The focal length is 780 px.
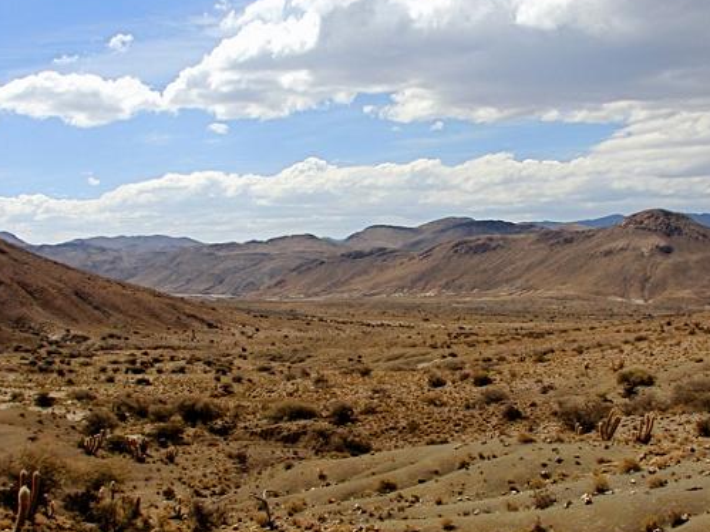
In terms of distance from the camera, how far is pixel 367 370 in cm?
4920

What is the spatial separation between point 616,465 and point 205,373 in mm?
36305

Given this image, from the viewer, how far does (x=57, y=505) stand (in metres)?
19.4

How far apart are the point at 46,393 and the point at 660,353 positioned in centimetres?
3085

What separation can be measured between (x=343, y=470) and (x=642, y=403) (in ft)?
39.7

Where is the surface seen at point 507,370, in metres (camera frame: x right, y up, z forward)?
(8.31, -5.73, 42.42)

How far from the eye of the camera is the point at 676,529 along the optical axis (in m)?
13.6

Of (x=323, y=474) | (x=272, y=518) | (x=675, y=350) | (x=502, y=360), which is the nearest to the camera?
(x=272, y=518)

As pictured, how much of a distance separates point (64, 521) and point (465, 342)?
1974 inches

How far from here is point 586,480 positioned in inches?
721

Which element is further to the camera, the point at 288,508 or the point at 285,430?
the point at 285,430

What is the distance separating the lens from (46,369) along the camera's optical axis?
51.7 meters

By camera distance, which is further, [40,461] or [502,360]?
[502,360]

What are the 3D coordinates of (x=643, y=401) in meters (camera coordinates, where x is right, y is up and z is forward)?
(10.75, -5.08, 28.85)

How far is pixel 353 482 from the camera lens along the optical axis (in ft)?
71.6

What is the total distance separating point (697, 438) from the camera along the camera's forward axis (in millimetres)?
22041

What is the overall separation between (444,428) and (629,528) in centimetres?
1558

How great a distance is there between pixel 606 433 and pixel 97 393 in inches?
1035

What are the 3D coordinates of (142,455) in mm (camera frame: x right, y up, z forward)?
(-7237, -6528, 26938)

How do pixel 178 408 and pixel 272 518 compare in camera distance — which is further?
pixel 178 408

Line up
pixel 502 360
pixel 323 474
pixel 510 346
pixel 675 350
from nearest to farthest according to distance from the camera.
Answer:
pixel 323 474 → pixel 675 350 → pixel 502 360 → pixel 510 346

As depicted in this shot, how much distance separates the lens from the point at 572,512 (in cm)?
1569

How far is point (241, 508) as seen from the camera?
67.7 ft
